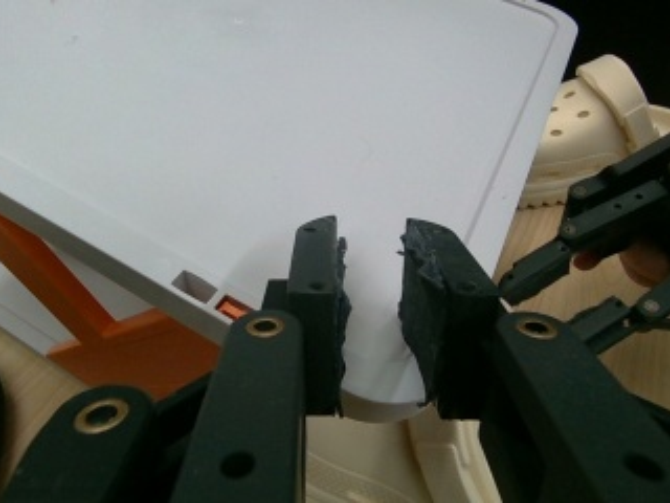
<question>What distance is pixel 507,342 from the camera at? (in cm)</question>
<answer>Approx. 6.7 centimeters.</answer>
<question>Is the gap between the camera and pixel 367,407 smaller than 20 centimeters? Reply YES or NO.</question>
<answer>YES.</answer>
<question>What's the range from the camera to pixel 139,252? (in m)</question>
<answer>Approx. 0.109 meters.</answer>
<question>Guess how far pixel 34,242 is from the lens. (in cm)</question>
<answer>Approx. 13.9 centimeters.</answer>
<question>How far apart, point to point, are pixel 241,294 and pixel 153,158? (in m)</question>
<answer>Approx. 0.056 meters.</answer>
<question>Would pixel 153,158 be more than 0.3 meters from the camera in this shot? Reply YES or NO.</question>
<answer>NO.</answer>
